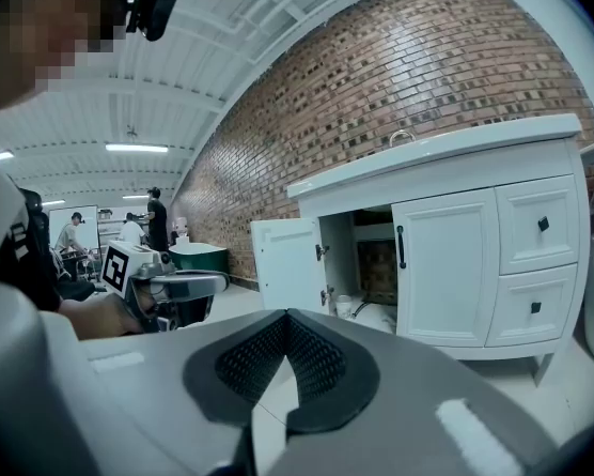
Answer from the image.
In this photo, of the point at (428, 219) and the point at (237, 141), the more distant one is the point at (237, 141).
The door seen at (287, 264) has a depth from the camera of 0.483 m.
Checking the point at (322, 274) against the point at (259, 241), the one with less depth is the point at (259, 241).
